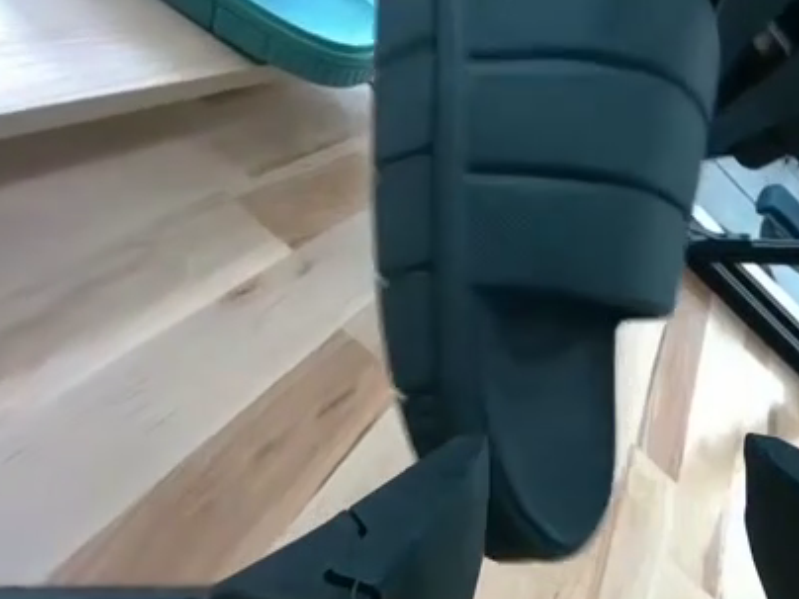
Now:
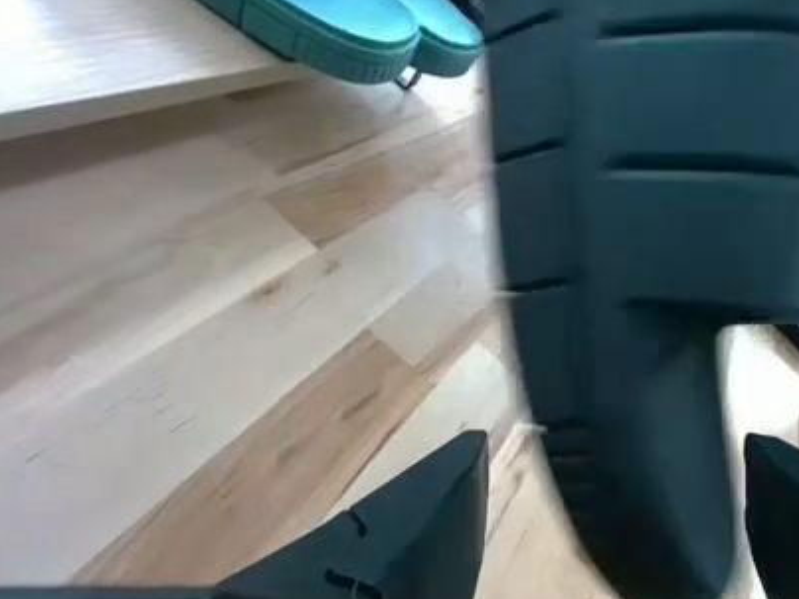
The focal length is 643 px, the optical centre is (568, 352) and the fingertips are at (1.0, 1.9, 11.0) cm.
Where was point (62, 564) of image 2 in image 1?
[43, 559]
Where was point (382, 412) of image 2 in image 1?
[357, 409]
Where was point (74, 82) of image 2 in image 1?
[48, 86]
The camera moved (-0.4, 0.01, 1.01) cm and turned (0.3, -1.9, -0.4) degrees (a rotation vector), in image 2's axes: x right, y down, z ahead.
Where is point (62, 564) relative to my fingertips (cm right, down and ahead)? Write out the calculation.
Same point in image 1: (43, 559)
Lens distortion: small
Corrected for the turn = (43, 559) rotated by (-0.3, 1.9, 0.4) degrees = (75, 554)
Parallax in x = 75 - 62 = 13 px
Pixels from centre = 75 - 568 = -493 px
Depth = (focal length * move right - pixels from centre * move ahead) / parallax = (643 * (-0.4) - (-493) * 1.01) / 13 = (-257.2 - (-497.93)) / 13 = 240.73 / 13 = 18.5 cm
Right of the camera: about -14.8 cm
Down from the camera: about 6.2 cm
Offset = (right, down, depth) - fingertips = (-14.8, 6.2, 18.5) - (1.0, 1.9, 11.0) = (-15.8, 4.3, 7.5) cm
Would the fingertips close on that exact spot? no
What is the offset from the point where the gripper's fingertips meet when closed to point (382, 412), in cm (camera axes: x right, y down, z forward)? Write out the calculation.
Same point in image 1: (357, 409)
Lens distortion: small
Corrected for the turn = (357, 409) rotated by (-0.3, 1.9, 0.4) degrees = (380, 410)
Parallax in x = 380 - 382 = -2 px, too small to triangulate
Depth by eye: about 28.9 cm
Right of the camera = (x - centre x) * depth / focal length = (382 - 568) * 28.9 / 643 = -8.4 cm
Down from the camera = (y - centre y) * depth / focal length = (412 - 352) * 28.9 / 643 = 2.7 cm
Offset = (right, down, depth) - fingertips = (-8.4, 2.7, 28.9) - (1.0, 1.9, 11.0) = (-9.4, 0.8, 17.9) cm
Would the fingertips close on that exact spot? no
